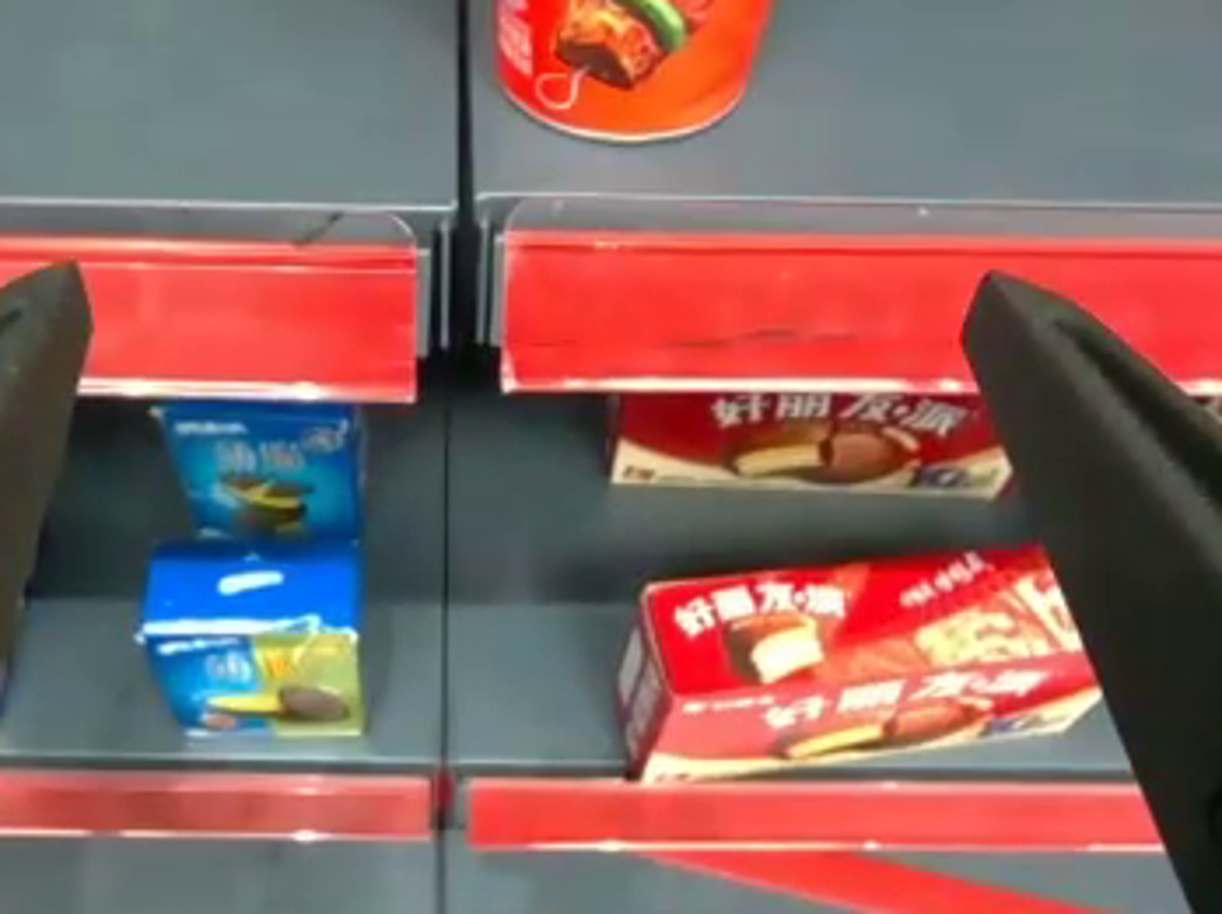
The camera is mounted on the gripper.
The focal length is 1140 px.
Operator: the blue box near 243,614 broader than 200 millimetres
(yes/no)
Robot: no
